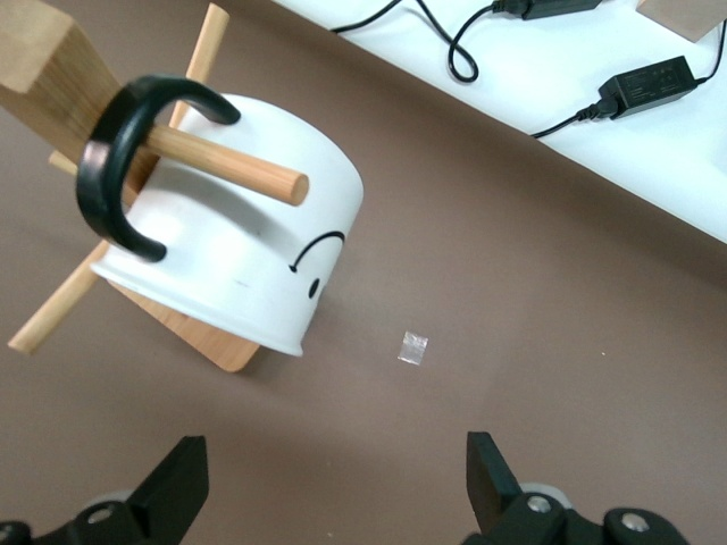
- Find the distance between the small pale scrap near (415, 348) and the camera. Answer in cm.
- That's 45.4 centimetres.
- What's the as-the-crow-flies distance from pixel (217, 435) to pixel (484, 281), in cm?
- Approximately 31.1 centimetres.
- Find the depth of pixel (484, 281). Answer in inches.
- 18.7 inches from the camera.
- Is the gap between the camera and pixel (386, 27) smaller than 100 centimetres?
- yes
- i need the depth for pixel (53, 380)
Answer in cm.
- I'd say 39.9 centimetres.
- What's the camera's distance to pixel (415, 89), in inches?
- 19.6 inches, roughly.
